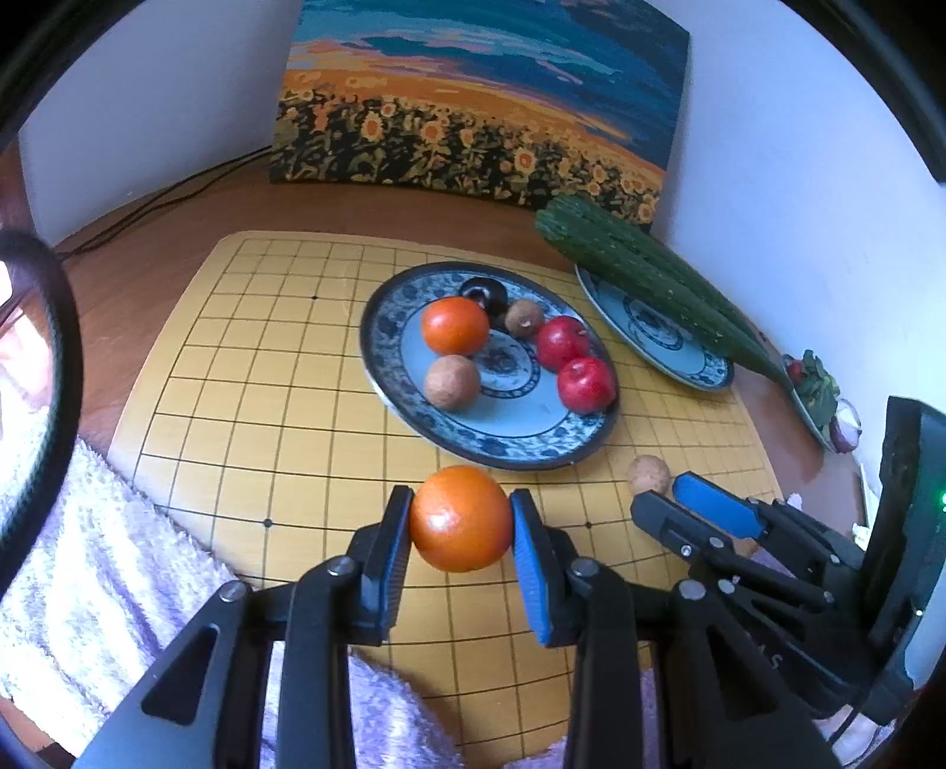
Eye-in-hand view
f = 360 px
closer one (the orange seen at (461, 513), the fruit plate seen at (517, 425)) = the orange
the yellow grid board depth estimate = 14.4 cm
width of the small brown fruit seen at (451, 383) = 2.5 cm
